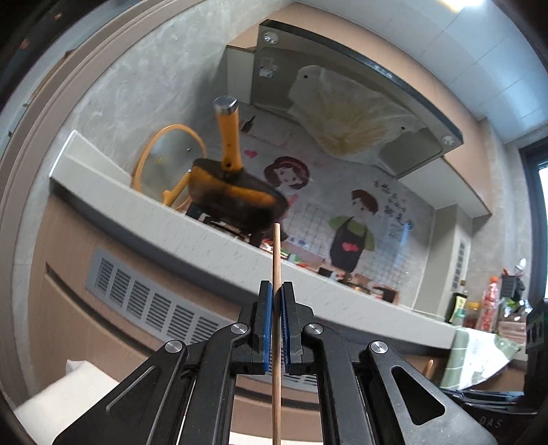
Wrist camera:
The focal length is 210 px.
Which is more close to camera, the point at (305, 195) or the point at (326, 106)? -> From the camera's viewpoint, the closer of the point at (305, 195) and the point at (326, 106) is the point at (326, 106).
How far is the point at (304, 68) from where the picture was taken? -> The depth of the point at (304, 68) is 617mm.
From where the camera is, is the point at (138, 207) the more distant one compared to the point at (275, 147)? (yes/no) -> no
